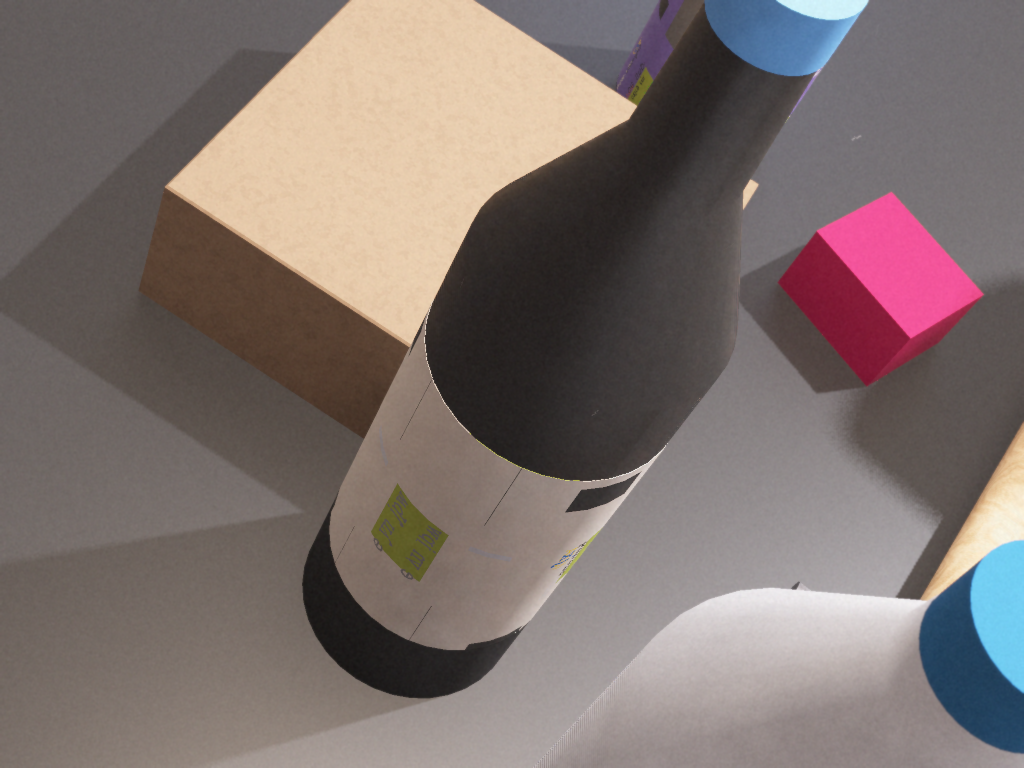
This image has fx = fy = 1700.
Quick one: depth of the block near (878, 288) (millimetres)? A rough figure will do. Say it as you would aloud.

six hundred ninety millimetres

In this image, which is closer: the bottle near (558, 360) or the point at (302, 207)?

the bottle near (558, 360)

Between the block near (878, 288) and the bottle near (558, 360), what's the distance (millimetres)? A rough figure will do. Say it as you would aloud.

three hundred eleven millimetres

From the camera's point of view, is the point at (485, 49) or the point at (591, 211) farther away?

the point at (485, 49)

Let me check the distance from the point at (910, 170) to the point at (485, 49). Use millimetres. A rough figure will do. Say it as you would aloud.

two hundred forty-two millimetres

